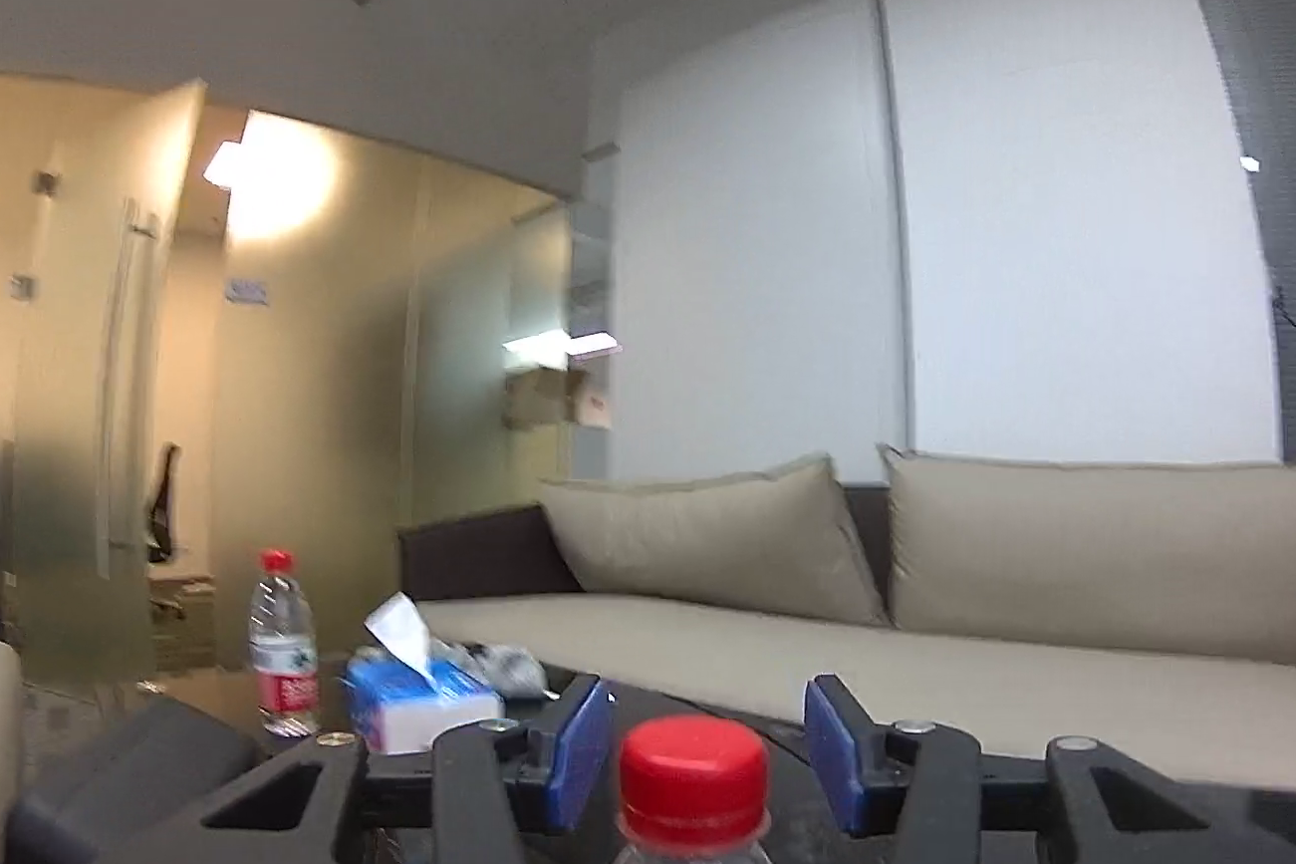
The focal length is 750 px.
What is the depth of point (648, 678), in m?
1.175
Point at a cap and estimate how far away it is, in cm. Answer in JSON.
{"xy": [694, 777], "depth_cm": 12.5}
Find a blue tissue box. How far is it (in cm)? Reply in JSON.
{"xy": [395, 710], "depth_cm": 57.2}
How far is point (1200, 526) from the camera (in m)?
1.173
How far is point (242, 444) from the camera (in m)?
2.769
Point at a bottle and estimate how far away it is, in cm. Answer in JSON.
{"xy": [279, 615], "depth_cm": 68.1}
